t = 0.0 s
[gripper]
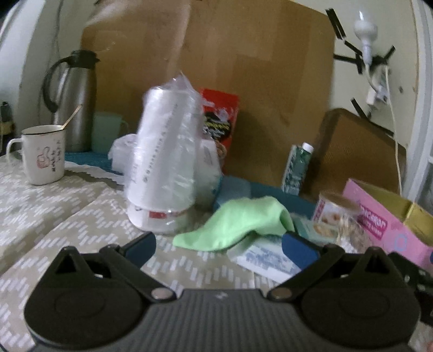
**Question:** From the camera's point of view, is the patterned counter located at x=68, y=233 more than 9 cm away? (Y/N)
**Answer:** Y

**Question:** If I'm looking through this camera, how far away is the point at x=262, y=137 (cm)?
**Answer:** 51.0 cm

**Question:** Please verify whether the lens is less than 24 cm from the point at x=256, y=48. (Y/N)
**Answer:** N

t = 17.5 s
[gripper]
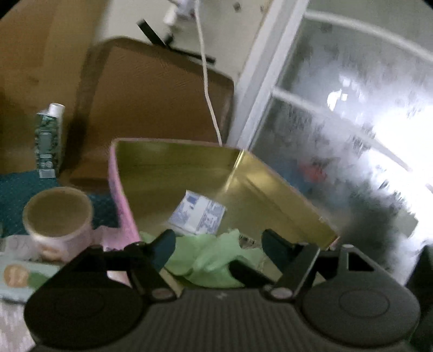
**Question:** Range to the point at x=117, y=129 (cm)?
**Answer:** 36.4 cm

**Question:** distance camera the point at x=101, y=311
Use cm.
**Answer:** 4.6 cm

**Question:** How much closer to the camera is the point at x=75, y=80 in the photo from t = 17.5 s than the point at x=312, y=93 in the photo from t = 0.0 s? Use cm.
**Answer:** 19.2 cm

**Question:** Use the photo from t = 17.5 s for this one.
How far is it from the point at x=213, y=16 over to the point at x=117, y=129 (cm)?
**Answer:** 35.8 cm

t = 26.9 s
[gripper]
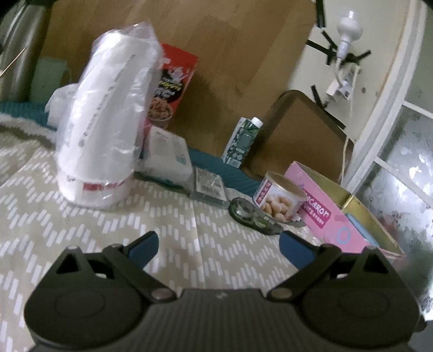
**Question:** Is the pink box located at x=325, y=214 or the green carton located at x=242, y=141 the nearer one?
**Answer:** the pink box

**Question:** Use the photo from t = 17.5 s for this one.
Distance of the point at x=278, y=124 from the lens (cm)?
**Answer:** 50.4 cm

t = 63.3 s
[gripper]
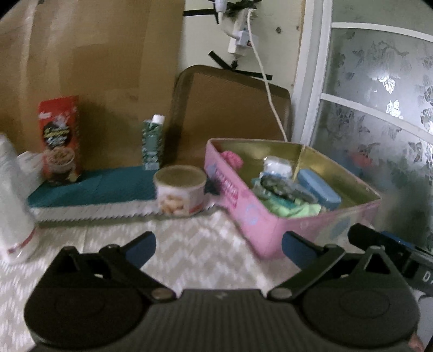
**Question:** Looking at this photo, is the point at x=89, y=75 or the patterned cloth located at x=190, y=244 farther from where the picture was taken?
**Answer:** the point at x=89, y=75

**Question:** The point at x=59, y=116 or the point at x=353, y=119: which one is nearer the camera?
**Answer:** the point at x=59, y=116

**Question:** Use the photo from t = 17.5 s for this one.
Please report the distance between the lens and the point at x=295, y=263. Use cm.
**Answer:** 8.0 cm

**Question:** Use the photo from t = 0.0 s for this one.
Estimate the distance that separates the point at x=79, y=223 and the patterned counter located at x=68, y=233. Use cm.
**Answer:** 2.2 cm

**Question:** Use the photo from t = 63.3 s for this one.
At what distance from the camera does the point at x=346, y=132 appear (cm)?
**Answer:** 51.4 cm

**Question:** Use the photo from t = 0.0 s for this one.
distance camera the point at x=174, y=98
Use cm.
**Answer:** 18.2 cm

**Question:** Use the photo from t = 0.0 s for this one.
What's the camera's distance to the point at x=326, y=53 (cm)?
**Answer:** 41.5 cm

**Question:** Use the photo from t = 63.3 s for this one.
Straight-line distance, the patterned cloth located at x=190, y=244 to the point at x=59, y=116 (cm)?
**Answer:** 35.2 cm

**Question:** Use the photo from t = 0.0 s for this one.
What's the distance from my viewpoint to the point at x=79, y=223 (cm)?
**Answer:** 18.4 cm

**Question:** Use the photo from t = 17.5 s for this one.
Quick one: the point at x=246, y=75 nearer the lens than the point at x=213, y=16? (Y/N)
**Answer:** N

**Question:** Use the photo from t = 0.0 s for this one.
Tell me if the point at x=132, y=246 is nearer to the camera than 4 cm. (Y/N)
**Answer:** N

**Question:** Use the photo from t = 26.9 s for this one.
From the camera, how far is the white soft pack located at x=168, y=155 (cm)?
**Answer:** 25.0 cm

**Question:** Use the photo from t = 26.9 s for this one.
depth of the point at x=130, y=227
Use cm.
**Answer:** 16.9 cm

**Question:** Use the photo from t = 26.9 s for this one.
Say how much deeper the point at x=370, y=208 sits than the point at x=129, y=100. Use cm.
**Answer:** 45.2 cm

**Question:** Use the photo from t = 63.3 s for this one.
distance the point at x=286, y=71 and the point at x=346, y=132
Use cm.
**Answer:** 27.9 cm

